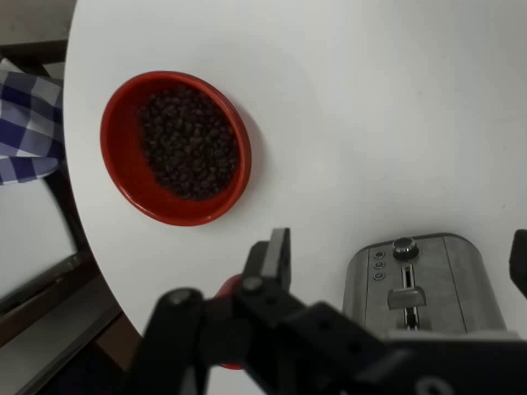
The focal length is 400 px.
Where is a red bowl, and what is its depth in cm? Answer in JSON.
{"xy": [122, 145], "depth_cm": 45.1}
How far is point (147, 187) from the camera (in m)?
0.47
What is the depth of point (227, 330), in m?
0.11
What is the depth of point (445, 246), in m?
0.42
